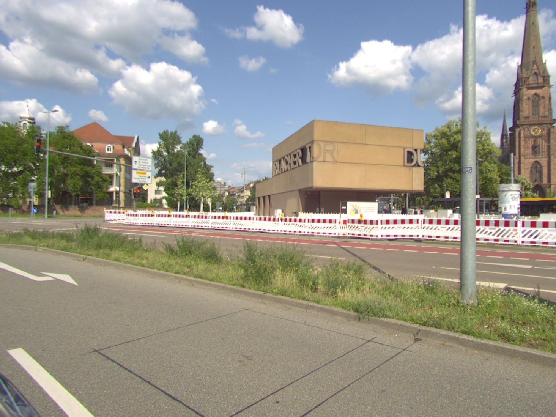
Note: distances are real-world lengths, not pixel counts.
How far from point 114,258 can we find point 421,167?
2449 cm

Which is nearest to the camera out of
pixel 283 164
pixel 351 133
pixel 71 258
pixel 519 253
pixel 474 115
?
pixel 474 115

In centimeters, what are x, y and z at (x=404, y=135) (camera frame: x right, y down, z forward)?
(974, -545, 2819)

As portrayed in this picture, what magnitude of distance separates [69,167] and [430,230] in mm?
78621

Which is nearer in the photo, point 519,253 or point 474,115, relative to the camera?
point 474,115

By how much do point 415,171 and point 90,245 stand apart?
22.9 meters

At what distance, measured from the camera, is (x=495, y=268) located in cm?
946

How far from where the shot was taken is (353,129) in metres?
27.1

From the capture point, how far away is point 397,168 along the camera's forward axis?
2793 centimetres

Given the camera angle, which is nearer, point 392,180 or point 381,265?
point 381,265

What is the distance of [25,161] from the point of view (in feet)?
268

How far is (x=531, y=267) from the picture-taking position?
949 centimetres

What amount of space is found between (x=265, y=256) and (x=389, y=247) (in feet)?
24.7

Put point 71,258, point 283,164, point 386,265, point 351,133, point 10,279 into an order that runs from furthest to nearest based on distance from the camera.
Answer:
point 283,164, point 351,133, point 71,258, point 386,265, point 10,279

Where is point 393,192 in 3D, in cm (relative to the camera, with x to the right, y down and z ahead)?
(923, -124, 2941)

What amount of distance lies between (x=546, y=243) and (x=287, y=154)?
22596 mm

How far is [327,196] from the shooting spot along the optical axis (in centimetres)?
3033

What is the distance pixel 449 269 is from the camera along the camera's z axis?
932cm

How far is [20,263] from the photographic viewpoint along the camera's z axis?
10.8 meters

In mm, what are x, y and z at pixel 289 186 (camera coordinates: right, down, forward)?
(1047, -1869, 32454)

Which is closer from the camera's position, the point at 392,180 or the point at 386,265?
the point at 386,265

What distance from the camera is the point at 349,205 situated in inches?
1098

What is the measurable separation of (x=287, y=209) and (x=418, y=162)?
1149 centimetres
